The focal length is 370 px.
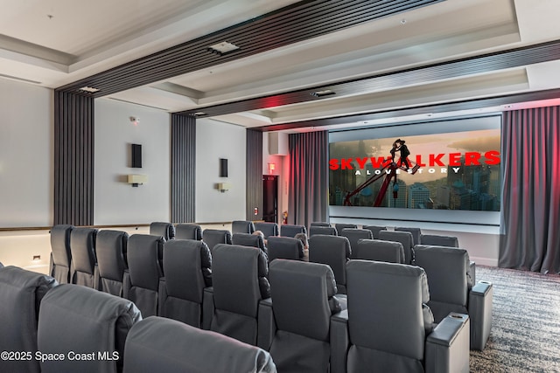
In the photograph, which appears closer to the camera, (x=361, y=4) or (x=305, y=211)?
(x=361, y=4)

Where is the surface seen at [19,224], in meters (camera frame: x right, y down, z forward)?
(-4.42, 0.64, 6.22)

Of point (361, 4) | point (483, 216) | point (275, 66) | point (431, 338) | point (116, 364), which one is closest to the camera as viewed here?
point (116, 364)

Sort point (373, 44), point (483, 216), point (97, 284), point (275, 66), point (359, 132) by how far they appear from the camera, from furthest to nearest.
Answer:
point (359, 132) > point (483, 216) > point (275, 66) > point (373, 44) > point (97, 284)

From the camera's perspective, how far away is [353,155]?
35.1 ft

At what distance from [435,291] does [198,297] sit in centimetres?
233

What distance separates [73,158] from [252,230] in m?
3.64

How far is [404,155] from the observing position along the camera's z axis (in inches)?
381

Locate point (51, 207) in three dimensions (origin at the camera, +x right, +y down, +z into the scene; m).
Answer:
(-4.13, 0.38, 6.61)

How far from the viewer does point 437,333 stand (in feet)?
7.90

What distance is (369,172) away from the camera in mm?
10281

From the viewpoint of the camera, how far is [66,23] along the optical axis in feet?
15.1

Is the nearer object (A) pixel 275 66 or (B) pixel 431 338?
(B) pixel 431 338

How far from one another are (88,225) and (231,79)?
394 centimetres

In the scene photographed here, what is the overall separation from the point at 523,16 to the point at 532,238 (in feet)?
18.9

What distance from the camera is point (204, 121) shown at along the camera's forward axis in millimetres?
9453

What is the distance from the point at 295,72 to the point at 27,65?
4097 mm

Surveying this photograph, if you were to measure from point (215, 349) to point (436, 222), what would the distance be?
9.17 m

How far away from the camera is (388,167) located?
9.95 m

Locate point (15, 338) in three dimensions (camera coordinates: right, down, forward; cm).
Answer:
(-125, 72, 173)

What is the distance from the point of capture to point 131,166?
7.81 meters

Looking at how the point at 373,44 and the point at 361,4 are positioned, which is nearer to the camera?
the point at 361,4

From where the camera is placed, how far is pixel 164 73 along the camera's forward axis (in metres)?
5.64
